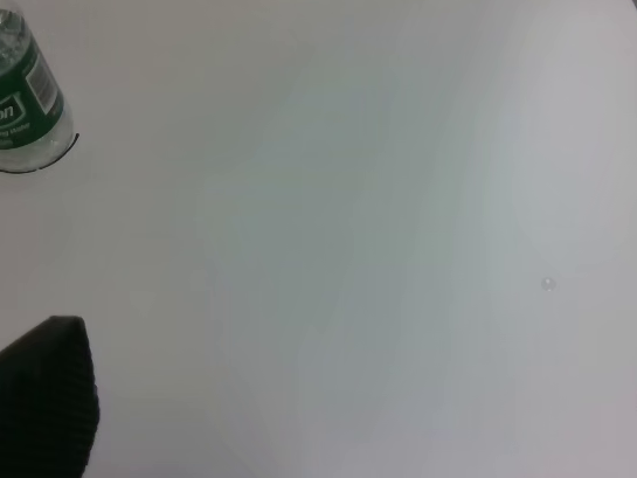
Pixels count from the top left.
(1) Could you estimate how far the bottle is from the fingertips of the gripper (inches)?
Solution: 13.6 inches
